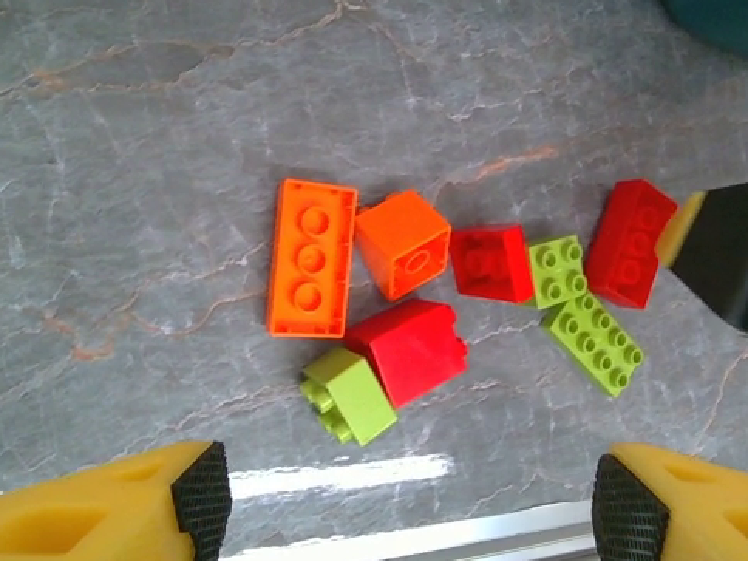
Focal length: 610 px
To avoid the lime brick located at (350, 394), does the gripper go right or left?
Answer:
right
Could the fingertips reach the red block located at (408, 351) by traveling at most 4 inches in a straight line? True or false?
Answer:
False.
